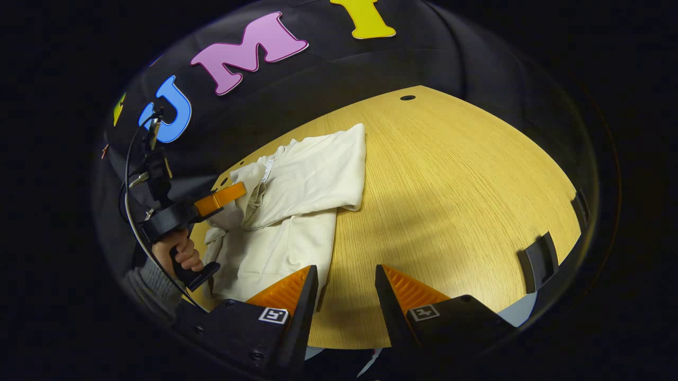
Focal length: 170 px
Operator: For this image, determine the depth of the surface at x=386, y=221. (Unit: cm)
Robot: Approximately 22.2 cm.
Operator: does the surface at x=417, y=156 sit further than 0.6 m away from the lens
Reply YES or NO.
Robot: NO.
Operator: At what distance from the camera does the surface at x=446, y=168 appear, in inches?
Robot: Approximately 9.0 in.
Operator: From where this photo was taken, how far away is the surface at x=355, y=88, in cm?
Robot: Approximately 53.2 cm.
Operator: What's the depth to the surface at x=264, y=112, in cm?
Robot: Approximately 55.1 cm.
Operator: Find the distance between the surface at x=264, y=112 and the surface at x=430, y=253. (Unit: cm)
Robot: Approximately 71.4 cm.
